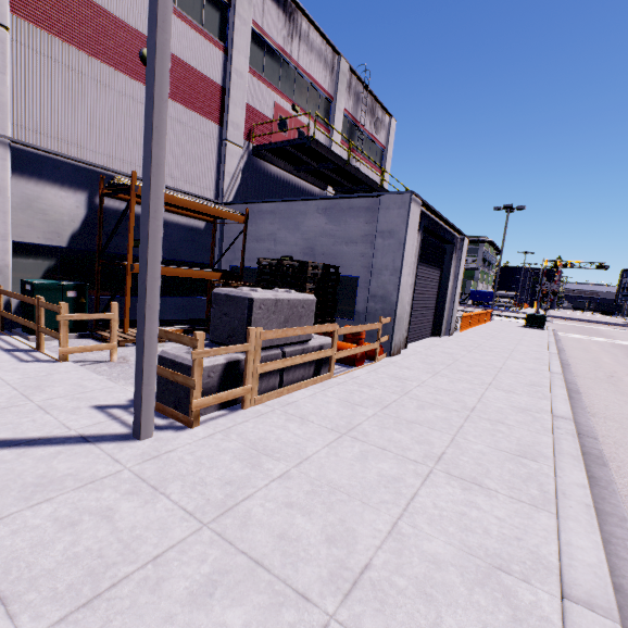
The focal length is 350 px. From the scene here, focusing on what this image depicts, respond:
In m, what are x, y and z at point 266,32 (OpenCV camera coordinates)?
(-2.12, -12.43, 15.62)

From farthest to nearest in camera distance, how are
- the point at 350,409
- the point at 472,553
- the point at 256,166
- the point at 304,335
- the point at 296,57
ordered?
the point at 296,57, the point at 256,166, the point at 304,335, the point at 350,409, the point at 472,553

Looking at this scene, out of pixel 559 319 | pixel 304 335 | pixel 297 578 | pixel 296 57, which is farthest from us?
pixel 559 319

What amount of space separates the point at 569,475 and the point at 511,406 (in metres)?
2.75

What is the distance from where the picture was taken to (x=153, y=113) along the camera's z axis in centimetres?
377

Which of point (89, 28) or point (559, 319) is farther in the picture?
point (559, 319)

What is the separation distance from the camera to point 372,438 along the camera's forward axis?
16.2 ft

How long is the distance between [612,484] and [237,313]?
231 inches

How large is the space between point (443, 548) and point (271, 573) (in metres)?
1.50

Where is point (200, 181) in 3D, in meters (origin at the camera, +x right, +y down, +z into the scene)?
(-4.51, -5.21, 13.75)

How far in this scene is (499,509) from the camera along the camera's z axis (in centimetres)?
361

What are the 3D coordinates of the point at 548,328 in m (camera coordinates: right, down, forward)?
(18.85, 1.23, 28.75)

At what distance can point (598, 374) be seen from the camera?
12989mm

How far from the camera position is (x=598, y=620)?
241 centimetres

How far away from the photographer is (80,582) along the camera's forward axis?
2.23 m

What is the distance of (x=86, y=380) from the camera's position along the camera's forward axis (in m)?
5.95

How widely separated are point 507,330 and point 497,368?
14.8 m

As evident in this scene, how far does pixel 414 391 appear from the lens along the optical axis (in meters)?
7.43

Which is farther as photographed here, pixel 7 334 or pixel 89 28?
pixel 89 28

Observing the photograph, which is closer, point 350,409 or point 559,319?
point 350,409

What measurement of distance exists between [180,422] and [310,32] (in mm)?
20773

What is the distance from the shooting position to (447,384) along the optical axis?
8335 mm

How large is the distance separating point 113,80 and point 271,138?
7.43 m
